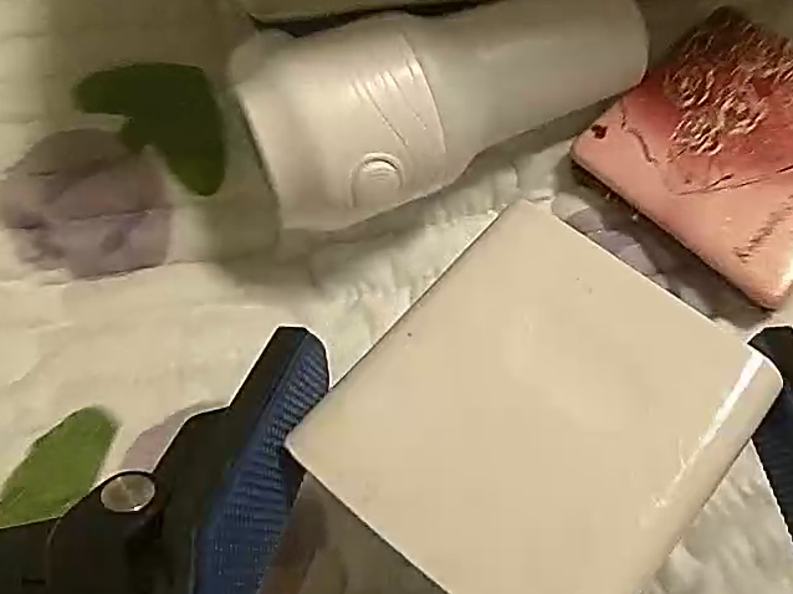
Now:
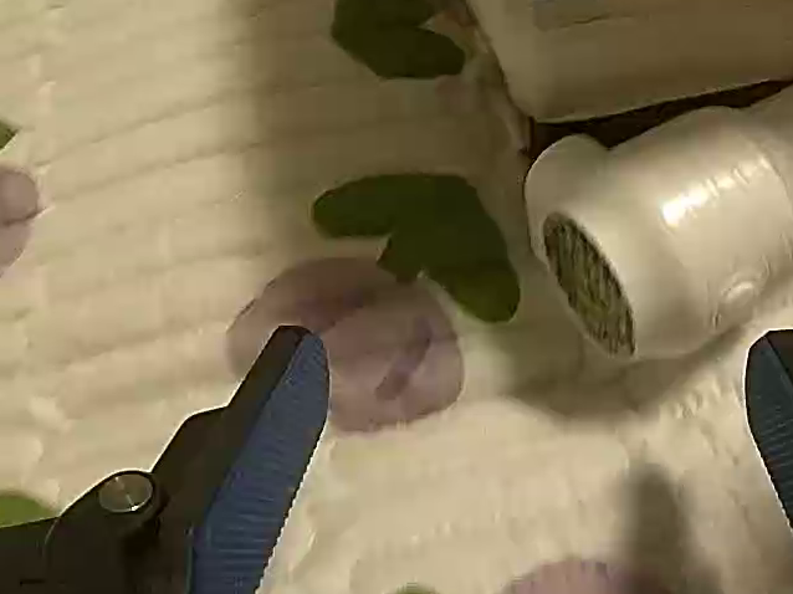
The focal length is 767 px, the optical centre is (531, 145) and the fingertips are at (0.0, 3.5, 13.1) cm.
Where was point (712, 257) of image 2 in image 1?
[347, 144]
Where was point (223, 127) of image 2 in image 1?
[21, 17]
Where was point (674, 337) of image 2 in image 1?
[315, 212]
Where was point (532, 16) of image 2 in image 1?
out of view
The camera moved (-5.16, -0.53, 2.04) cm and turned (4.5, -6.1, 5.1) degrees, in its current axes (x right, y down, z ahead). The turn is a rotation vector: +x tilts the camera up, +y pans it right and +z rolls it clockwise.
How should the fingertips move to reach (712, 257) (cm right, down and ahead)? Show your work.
In image 1: (347, 144)
Lens distortion: small
Corrected for the turn = (347, 144) rotated by (-4.5, 6.1, -5.1) degrees = (434, 216)
Shift in x = 434 − 712 = -278 px
Pixels from centre = 434 − 531 = -97 px
Depth = (focal length × move right − pixels from centre × move ahead) / shift = (767 × (-5.16) − (-97) × 2.04) / (-278) = (-3957.72 − (-197.88)) / (-278) = -3759.84 / (-278) = 13.5 cm
Right of the camera = (x − centre x) × depth / focal length = (712 − 531) × 13.5 / 767 = 3.2 cm
Down from the camera = (y − centre y) × depth / focal length = (257 − 145) × 13.5 / 767 = 2.0 cm
Offset = (right, down, depth) − fingertips = (3.2, 2.0, 13.5) − (0.0, 3.5, 13.1) = (3.2, -1.5, 0.4) cm
Between the fingers? maybe
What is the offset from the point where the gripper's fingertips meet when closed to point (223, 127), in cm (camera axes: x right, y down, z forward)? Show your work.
In image 1: (21, 17)
Lens distortion: too large to triangulate
Depth ≈ 17.9 cm
Right of the camera ≈ -7.6 cm
Down from the camera ≈ -0.4 cm
Offset = (right, down, depth) − fingertips = (-7.6, -0.4, 17.9) − (0.0, 3.5, 13.1) = (-7.6, -3.9, 4.8) cm
Between the fingers? no
